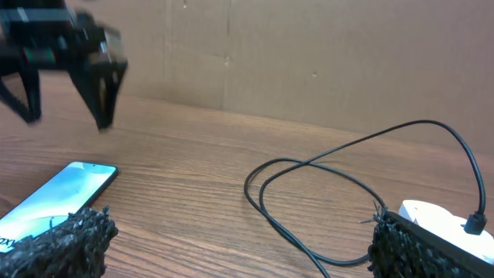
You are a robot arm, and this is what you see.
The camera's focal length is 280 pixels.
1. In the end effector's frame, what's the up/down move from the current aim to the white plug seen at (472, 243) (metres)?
down by 0.147 metres
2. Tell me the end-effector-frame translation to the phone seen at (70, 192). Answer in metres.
left by 0.225 metres, down by 0.156 metres and forward by 0.210 metres
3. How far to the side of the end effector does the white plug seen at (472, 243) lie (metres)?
right by 0.223 metres
